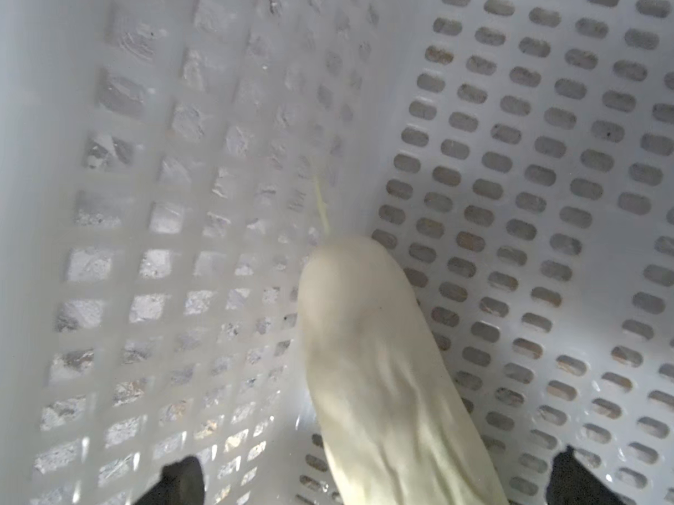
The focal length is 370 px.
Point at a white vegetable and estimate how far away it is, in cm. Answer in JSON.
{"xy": [419, 487], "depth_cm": 10.1}
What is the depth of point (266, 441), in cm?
15.4
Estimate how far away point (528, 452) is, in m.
0.141
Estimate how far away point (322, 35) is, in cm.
10.8
